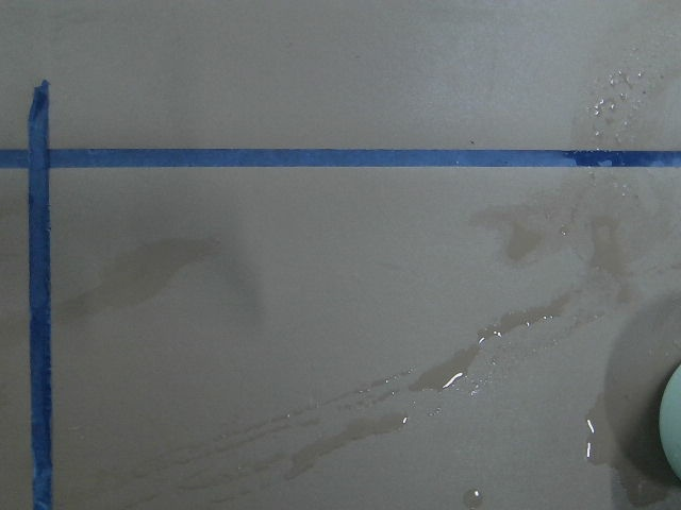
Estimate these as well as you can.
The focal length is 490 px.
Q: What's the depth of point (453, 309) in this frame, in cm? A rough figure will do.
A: Maybe 29cm.
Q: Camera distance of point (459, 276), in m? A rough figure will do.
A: The depth is 0.29m.
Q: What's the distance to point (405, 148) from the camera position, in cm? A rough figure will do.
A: It's 29cm away.
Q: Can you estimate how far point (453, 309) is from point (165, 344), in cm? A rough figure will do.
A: Estimated: 16cm.
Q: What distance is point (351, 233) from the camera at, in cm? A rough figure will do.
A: It's 28cm away.
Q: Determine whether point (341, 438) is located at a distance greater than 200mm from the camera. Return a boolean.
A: True
